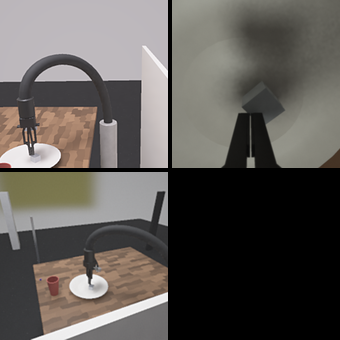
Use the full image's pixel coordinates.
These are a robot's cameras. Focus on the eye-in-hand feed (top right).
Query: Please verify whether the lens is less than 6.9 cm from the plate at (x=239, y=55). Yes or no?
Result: No
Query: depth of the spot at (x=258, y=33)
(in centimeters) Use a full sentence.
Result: Looking through the camera, the spot at (x=258, y=33) is about 9.9 cm away.
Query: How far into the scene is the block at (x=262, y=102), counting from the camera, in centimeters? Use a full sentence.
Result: From where the picture was taken, the block at (x=262, y=102) is about 9.6 cm away.
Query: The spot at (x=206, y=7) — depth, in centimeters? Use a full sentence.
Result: Seen from the camera, the spot at (x=206, y=7) lies at a depth of 8.3 cm.
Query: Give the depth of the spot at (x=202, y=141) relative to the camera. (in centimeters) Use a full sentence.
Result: Looking through the camera, the spot at (x=202, y=141) is about 13.0 cm away.
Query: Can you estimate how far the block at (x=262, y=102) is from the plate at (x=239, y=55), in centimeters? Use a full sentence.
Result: Measured point to point, the plate at (x=239, y=55) and the block at (x=262, y=102) are 5.3 cm apart.
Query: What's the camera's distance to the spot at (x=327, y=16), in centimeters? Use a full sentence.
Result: Measured from the camera, the spot at (x=327, y=16) is 8.7 cm away.
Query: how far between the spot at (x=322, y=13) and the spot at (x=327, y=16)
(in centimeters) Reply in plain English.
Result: Straight-line distance, the spot at (x=322, y=13) to the spot at (x=327, y=16): 0.5 cm.
